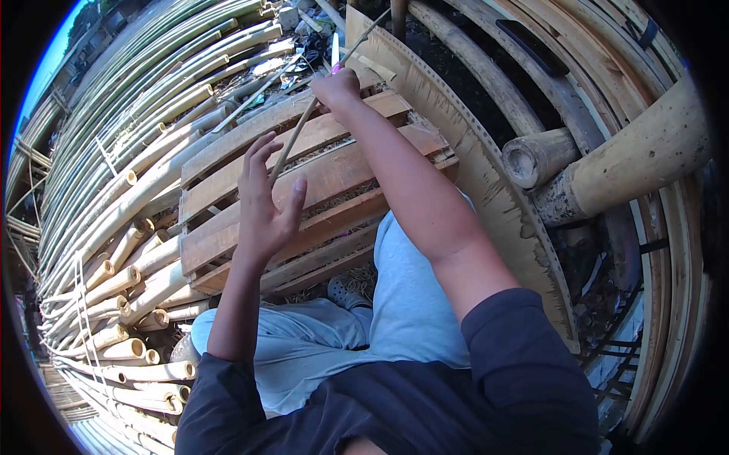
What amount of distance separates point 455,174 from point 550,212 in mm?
190

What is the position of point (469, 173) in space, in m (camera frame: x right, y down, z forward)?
(0.237, -0.105, 0.469)

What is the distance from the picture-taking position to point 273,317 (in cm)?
48.2

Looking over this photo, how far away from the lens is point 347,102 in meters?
0.30

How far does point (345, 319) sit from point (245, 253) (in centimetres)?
37.0

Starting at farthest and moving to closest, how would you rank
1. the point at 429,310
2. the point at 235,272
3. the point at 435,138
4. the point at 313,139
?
the point at 313,139 → the point at 435,138 → the point at 429,310 → the point at 235,272

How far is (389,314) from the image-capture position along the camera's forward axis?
382 mm

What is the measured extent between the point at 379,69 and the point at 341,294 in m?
0.63

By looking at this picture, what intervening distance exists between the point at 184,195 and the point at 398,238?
0.51m

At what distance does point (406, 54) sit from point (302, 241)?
20.17 inches

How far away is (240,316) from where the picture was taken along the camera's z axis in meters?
0.28

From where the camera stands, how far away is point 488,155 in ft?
1.27

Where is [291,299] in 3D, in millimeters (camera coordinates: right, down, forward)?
(-233, 259, 720)

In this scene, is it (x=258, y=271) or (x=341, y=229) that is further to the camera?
(x=341, y=229)

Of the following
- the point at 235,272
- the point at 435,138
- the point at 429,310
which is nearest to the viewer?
the point at 235,272

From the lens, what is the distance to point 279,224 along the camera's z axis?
26.2 cm

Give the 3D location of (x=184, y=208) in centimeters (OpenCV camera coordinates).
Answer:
(-41.9, -3.2, 43.2)

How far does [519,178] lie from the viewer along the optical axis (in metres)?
0.29

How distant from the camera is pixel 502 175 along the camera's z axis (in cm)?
37.5

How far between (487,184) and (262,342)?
1.923 feet

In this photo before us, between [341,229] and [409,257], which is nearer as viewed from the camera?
[409,257]

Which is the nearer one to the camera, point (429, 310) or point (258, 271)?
point (258, 271)

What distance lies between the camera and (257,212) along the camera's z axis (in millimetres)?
257
